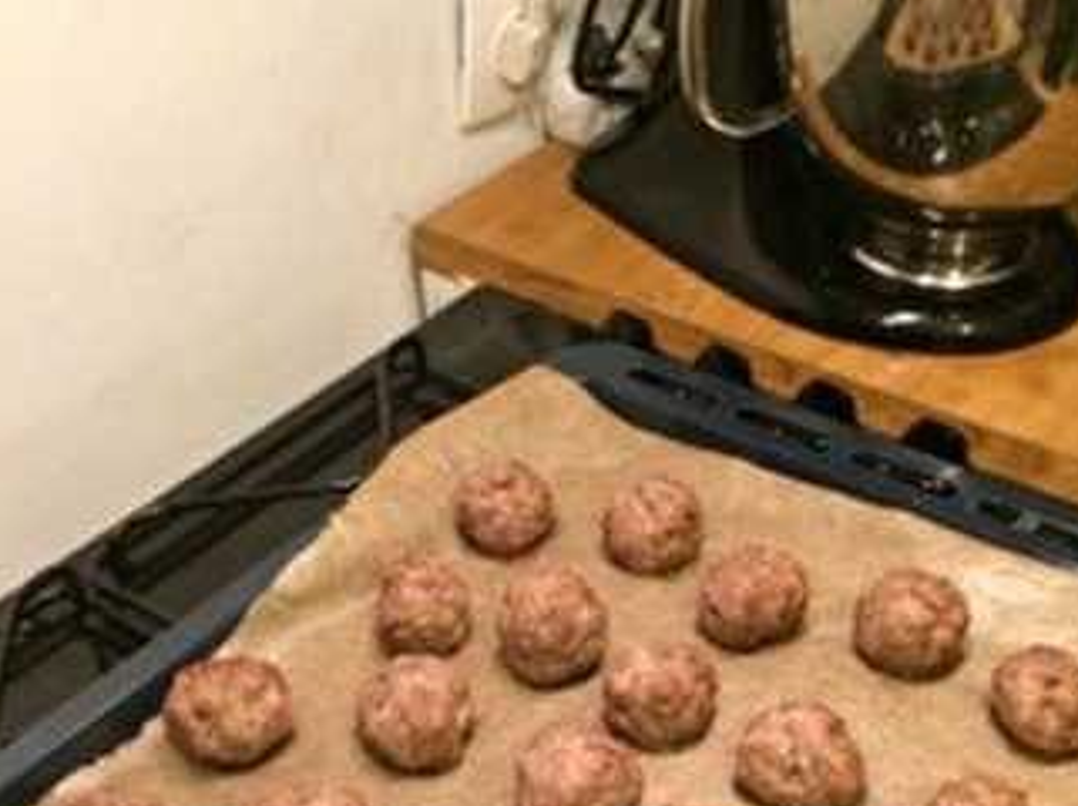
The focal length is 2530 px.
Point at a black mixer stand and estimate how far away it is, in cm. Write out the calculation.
Position in the image: (804, 236)
Opposite edges: (582, 162), (1066, 324)
Size in pixels = sqrt((1066 - 582)**2 + (324 - 162)**2) = 510 px
True size ~ 28.3 cm
Depth = focal length * true size / size in pixels = 2530 * 28.3 / 510 = 140.4 cm
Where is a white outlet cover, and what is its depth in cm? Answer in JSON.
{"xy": [485, 41], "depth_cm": 141.8}
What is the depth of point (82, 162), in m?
1.221
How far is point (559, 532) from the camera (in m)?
1.285
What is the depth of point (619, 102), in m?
1.500
